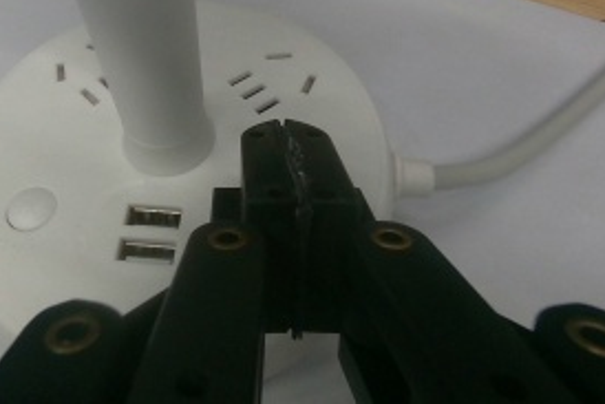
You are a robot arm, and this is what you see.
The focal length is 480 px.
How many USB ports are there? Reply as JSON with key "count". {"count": 2}
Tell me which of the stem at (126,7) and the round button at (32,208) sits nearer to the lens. stem
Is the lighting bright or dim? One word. Dim
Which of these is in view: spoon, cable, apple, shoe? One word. Cable
